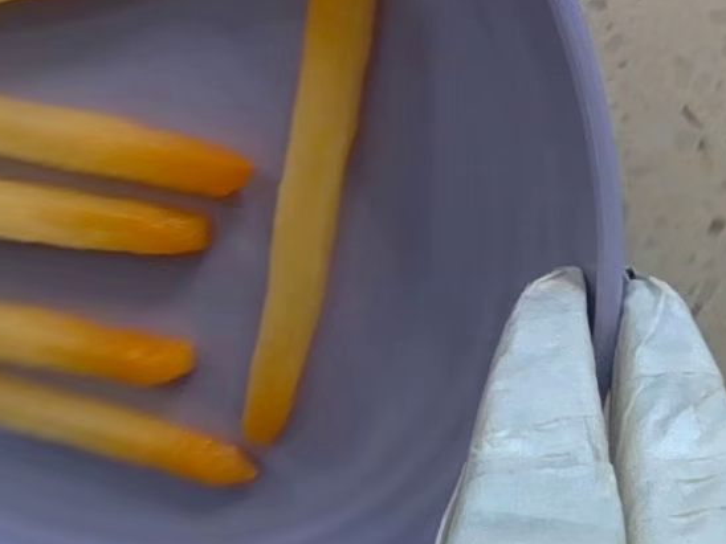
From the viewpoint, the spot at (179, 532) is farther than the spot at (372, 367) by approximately 27 millimetres.
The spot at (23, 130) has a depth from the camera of 164 millimetres.
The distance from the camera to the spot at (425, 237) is 160 millimetres.
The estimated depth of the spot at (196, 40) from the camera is 156 millimetres.
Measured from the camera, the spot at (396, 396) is 175 millimetres away.
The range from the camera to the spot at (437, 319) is 166 millimetres.
